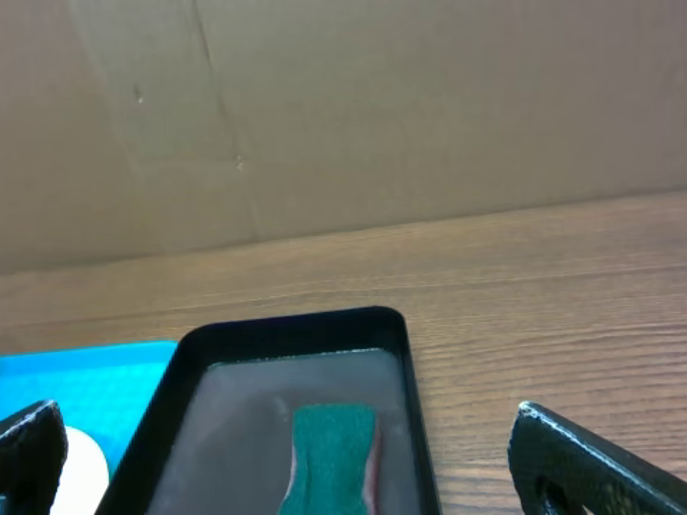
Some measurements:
[request] gripper too close to the black tray at [255, 366]. which way should it move sideways, left or right?
[reply] Right.
[request] If the robot moves its gripper to the left, does the gripper head away from the green sponge? (yes/no)
[reply] Yes.
[request] Would 3.3 inches of travel straight ahead put the fingertips short of the green sponge? (yes/no)
[reply] Yes.
